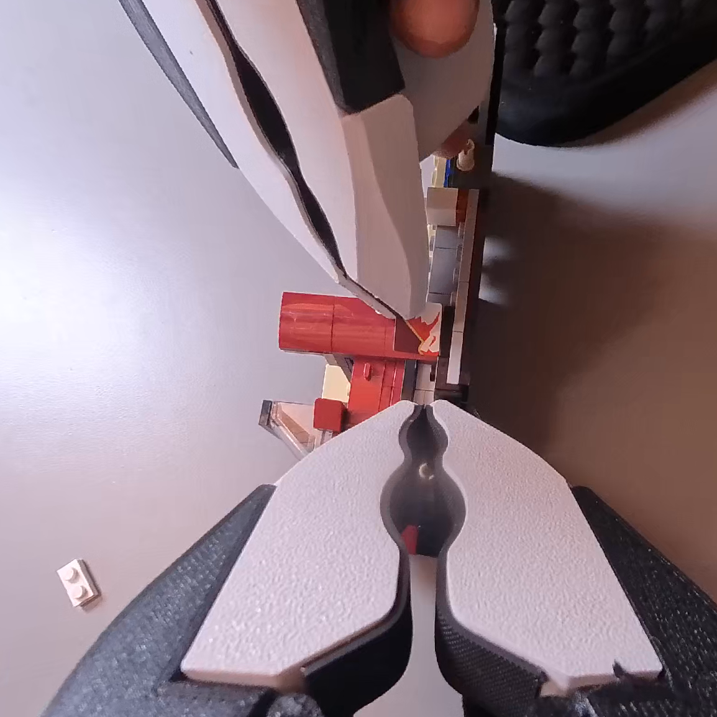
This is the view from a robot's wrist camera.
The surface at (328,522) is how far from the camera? 8.5 cm
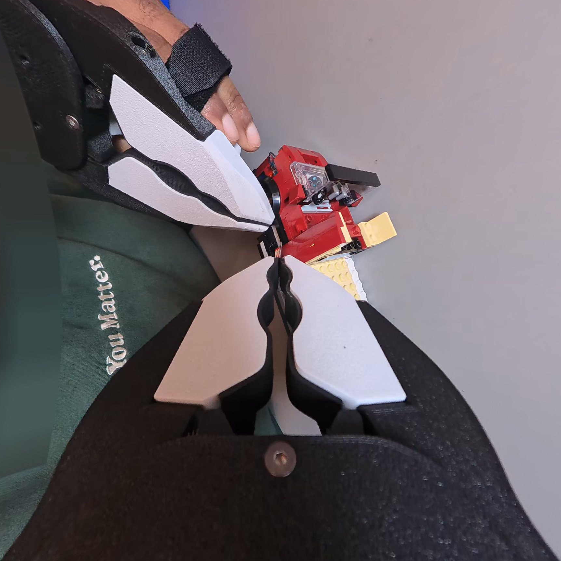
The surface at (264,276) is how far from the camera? 10.9 cm
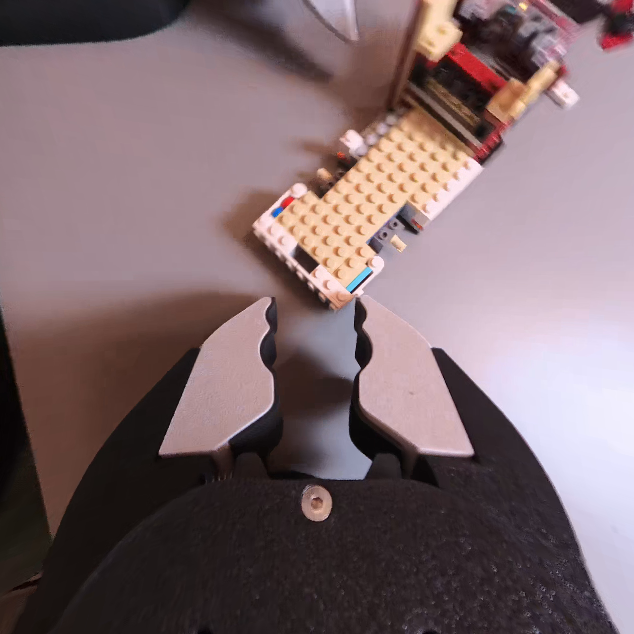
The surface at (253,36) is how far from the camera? 17.0 cm
